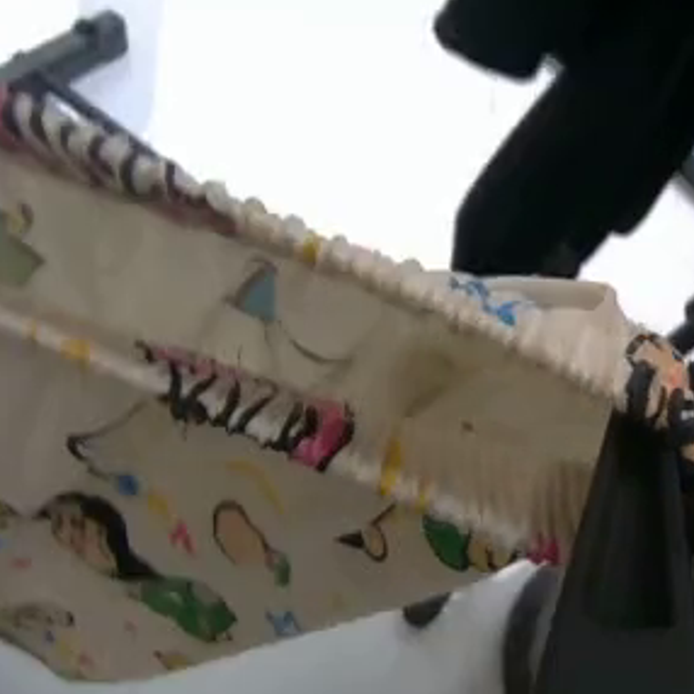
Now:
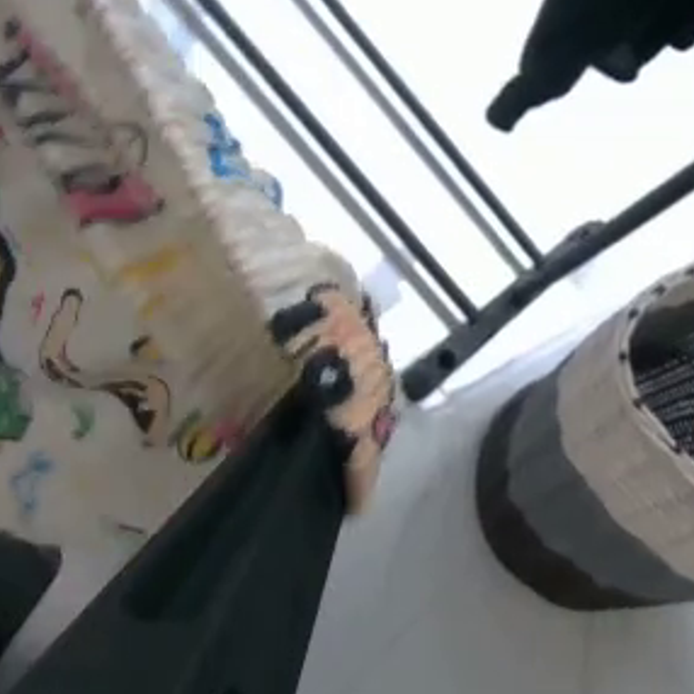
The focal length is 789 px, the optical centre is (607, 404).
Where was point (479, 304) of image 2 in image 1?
hidden
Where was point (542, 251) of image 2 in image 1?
hidden
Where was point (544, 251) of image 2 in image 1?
hidden
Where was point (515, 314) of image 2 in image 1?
hidden
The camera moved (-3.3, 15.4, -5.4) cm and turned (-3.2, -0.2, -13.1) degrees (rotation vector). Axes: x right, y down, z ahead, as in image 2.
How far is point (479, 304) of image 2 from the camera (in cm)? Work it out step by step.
Same point in image 1: hidden, so can't triangulate
Depth by eye ≈ 107.8 cm
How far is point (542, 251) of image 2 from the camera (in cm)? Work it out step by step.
Same point in image 1: hidden, so can't triangulate
Depth by eye ≈ 113.6 cm
